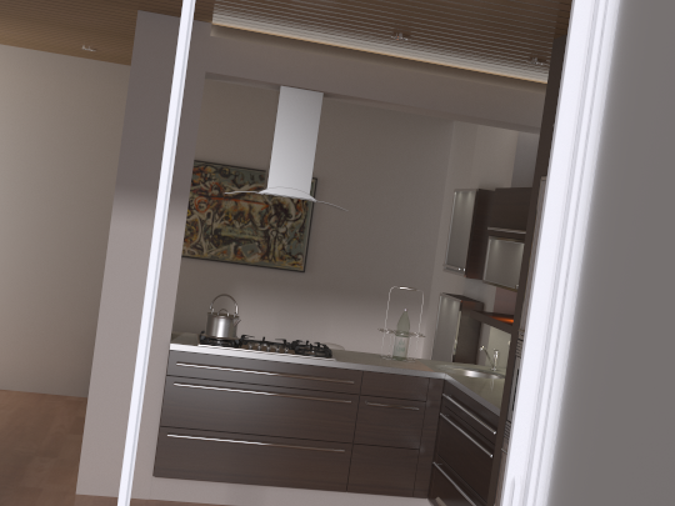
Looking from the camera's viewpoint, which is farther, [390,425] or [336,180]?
[336,180]

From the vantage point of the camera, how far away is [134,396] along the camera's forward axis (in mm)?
2940

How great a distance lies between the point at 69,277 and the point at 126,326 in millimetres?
2994

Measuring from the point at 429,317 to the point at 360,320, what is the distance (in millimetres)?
589

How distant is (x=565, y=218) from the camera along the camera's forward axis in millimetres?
3094

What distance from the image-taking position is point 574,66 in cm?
309

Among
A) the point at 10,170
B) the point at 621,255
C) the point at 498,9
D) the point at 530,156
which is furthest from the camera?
the point at 10,170

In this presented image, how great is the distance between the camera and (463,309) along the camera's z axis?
7.32 meters

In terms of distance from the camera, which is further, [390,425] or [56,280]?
[56,280]

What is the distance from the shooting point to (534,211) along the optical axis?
512 centimetres

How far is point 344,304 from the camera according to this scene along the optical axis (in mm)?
9459

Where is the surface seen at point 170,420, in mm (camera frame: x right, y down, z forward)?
(-925, 936, 6290)

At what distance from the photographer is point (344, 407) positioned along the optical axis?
643cm

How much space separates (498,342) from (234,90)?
11.2 feet

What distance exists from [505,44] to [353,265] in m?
4.17

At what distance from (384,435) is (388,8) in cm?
259

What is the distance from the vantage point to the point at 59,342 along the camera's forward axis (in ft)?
30.0

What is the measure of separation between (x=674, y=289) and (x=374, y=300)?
253 inches

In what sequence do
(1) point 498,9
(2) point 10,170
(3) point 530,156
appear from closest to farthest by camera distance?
(1) point 498,9
(3) point 530,156
(2) point 10,170

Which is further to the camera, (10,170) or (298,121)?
(10,170)

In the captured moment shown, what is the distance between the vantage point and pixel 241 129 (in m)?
9.26

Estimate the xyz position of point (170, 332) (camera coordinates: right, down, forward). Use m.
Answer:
(-0.93, 0.45, 6.35)

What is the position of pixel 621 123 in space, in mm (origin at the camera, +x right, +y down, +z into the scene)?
(797, -366, 3059)
